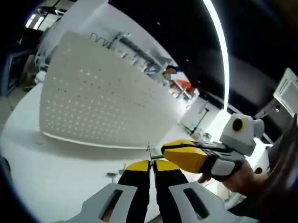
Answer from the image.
[request] Farther one, pixel (180,146) or the large white perforated panel at pixel (93,107)?
[reply] The large white perforated panel at pixel (93,107).
[request] Quick one: depth of pixel (187,65)?
[reply] 325.6 centimeters.
[request] As seen in the photo, which lies farther from the camera: the small loose metal hook at pixel (114,174) or pixel (120,157)?
[reply] Pixel (120,157).
[request] Looking at this photo, would you say pixel (183,105) is nearer to the camera than pixel (108,80)?
[reply] No.
[request] How far is pixel (228,125) from me, looking through this camera?
[reply] 13.7 centimeters.
[request] Check whether the distance from the camera to pixel (128,58) is below 400 centimeters.
[reply] Yes.
